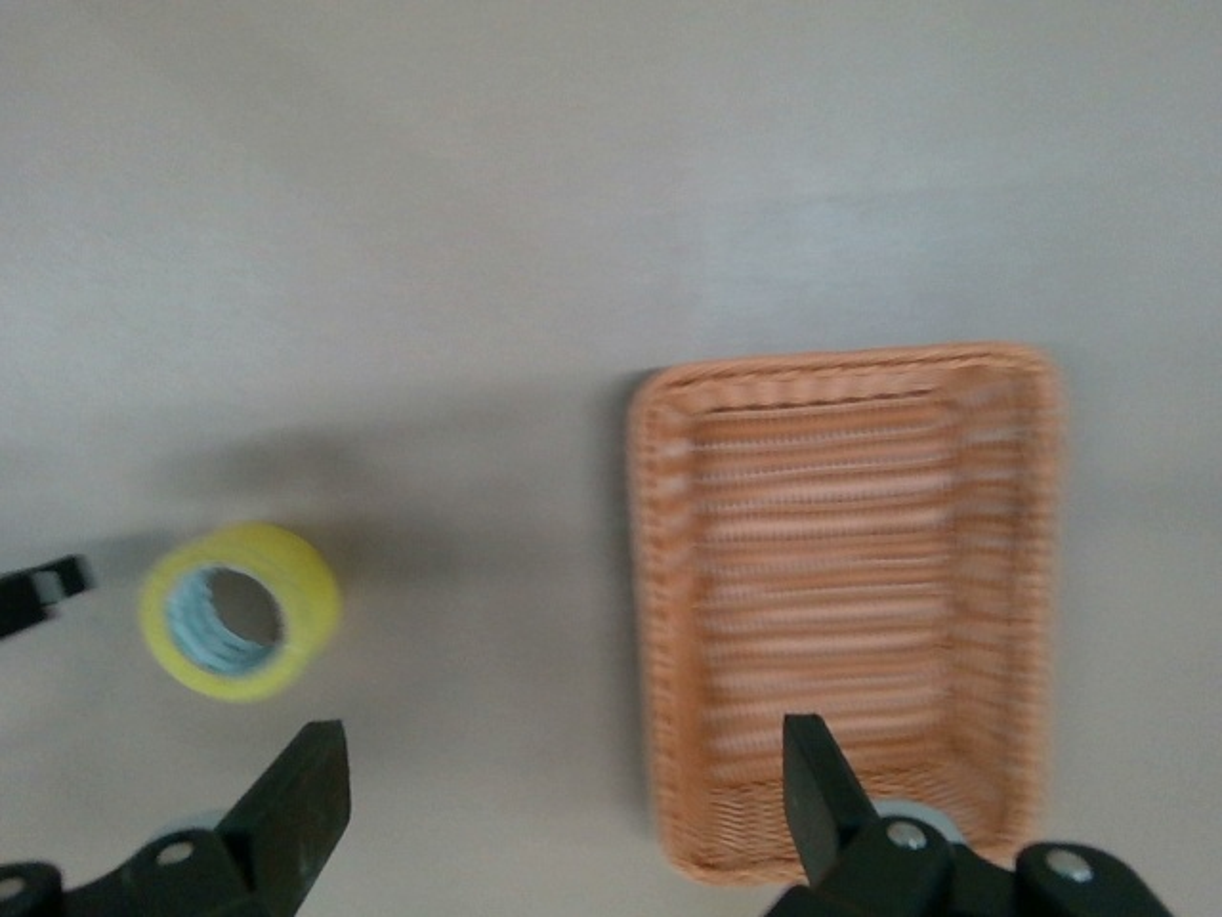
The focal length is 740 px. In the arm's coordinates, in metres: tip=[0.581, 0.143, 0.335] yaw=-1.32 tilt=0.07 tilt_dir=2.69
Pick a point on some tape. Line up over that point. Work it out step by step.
Tape: pixel (289, 648)
Going straight down, the gripper lands at: (616, 467)
Error right in the image ≈ -0.205 m
Error up in the image ≈ -0.103 m
Image right, in the arm's axes = (cos(yaw), sin(yaw)) = (cos(-1.32), sin(-1.32)) = (0.248, -0.969)
Image up, in the arm's axes = (-sin(yaw), cos(yaw)) = (0.969, 0.248)
Move = error right * image right + error up * image up = -0.205 * (0.248, -0.969) + (-0.103) * (0.969, 0.248) = (-0.151, 0.173) m
Target = tip + move = (0.581, 0.143) + (-0.151, 0.173) = (0.430, 0.316) m
Distance to move = sqrt((-0.151)^2 + 0.173^2) = 0.230 m
Lined up before moving (within 0.02 m)? 0.230 >= 0.02, so no
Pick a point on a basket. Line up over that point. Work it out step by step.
Basket: pixel (659, 631)
Going straight down, the gripper lands at: (616, 467)
Error right in the image ≈ 0.027 m
Error up in the image ≈ -0.094 m
Image right, in the arm's axes = (cos(yaw), sin(yaw)) = (cos(-1.32), sin(-1.32)) = (0.248, -0.969)
Image up, in the arm's axes = (-sin(yaw), cos(yaw)) = (0.969, 0.248)
Move = error right * image right + error up * image up = 0.027 * (0.248, -0.969) + (-0.094) * (0.969, 0.248) = (-0.084, -0.049) m
Target = tip + move = (0.581, 0.143) + (-0.084, -0.049) = (0.497, 0.094) m
Distance to move = sqrt((-0.084)^2 + (-0.049)^2) = 0.097 m
Lined up before moving (within 0.02 m)? 0.097 >= 0.02, so no
